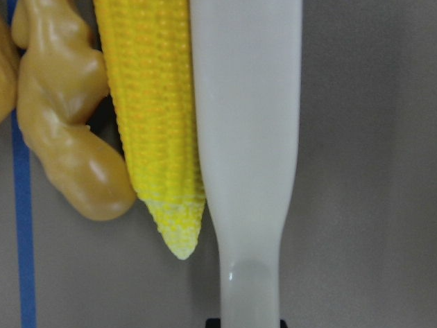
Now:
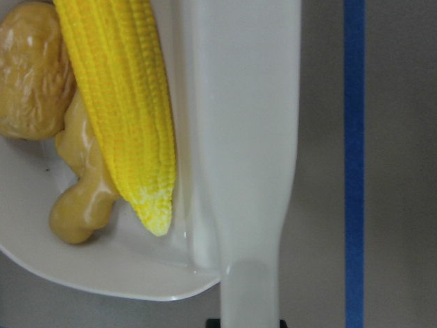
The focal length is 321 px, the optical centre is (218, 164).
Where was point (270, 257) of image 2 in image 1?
moved
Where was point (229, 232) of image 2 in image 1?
moved
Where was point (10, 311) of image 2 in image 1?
out of view
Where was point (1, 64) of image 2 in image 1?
out of view
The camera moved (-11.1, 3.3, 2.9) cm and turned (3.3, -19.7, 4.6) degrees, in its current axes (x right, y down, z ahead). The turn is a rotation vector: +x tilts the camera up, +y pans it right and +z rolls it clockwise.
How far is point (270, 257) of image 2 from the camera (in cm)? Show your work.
Match in image 1: it moved, so can't triangulate
Depth by eye ≈ 13.5 cm
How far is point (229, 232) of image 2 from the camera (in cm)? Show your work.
Match in image 1: it moved, so can't triangulate
Depth by eye ≈ 13.6 cm
